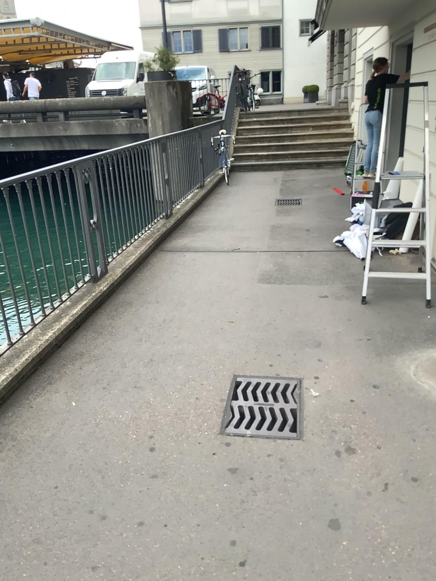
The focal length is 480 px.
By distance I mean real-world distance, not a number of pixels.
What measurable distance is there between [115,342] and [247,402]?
1121 mm

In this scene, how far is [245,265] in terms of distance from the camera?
466 centimetres

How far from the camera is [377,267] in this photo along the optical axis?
410 centimetres

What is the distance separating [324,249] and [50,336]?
9.72 ft

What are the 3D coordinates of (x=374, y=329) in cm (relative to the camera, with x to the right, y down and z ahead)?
(108, 31, 331)

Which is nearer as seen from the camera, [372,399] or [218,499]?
[218,499]

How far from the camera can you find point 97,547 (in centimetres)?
177

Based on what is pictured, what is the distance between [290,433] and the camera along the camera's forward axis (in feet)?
7.70

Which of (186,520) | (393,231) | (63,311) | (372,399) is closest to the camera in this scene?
(186,520)

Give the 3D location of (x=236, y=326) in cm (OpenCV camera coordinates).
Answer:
(14, 31, 345)

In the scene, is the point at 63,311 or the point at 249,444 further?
the point at 63,311

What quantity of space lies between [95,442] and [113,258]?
248 centimetres

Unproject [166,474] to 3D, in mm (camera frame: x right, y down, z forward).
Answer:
(-225, 836, 2111)

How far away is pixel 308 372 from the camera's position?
285 centimetres

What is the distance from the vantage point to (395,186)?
3686 mm

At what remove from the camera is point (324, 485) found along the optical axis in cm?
200

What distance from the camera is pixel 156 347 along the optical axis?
3.20 metres

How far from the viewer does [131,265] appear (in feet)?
15.8

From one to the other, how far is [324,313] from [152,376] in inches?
56.3

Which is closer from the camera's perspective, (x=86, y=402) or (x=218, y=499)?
(x=218, y=499)

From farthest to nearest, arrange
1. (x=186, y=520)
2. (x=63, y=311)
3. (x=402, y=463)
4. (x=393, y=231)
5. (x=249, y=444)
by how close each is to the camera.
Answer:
(x=393, y=231) → (x=63, y=311) → (x=249, y=444) → (x=402, y=463) → (x=186, y=520)

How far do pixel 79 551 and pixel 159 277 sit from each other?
115 inches

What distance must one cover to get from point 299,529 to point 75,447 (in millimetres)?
1116
